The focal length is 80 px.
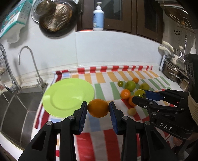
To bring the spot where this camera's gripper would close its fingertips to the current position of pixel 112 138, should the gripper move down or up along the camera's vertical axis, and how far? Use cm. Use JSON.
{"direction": "down", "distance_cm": 11.7}

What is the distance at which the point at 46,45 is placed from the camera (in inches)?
12.40

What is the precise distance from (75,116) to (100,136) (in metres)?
0.147

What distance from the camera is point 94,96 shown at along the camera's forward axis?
0.995 feet

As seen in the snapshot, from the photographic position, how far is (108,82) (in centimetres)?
38.1

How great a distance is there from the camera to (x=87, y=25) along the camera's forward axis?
0.354m

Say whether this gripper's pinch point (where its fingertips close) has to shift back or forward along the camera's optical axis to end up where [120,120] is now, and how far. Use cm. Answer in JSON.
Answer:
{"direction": "back", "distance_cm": 5.4}

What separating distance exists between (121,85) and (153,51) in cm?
43.6

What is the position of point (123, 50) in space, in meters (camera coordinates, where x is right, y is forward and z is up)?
(0.159, 0.426, 0.208)

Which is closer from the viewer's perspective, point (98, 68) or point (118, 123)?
point (118, 123)

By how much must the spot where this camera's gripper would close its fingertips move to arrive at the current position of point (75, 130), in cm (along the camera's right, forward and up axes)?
(-2.2, -6.7, -1.1)

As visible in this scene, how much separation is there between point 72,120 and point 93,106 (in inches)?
1.82

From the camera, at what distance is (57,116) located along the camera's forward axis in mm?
199

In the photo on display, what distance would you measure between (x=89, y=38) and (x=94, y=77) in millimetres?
216

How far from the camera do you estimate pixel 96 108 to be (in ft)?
0.365

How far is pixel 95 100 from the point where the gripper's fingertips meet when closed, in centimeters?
1.4

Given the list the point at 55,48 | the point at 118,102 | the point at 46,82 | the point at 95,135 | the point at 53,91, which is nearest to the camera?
the point at 95,135

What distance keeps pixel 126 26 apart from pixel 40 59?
603 mm

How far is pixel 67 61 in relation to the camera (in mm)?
405

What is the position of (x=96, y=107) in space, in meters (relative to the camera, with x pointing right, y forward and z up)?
(-0.002, 0.112, -0.035)

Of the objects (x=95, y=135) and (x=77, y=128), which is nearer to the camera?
(x=77, y=128)

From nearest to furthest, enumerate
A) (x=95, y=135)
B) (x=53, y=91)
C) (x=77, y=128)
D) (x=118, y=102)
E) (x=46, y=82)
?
(x=77, y=128) → (x=95, y=135) → (x=118, y=102) → (x=53, y=91) → (x=46, y=82)

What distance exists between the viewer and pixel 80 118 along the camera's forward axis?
3.13 inches

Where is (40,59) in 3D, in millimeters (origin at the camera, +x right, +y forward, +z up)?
(-354, 351, 154)

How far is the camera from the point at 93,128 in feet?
0.642

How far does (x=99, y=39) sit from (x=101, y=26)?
7.6 centimetres
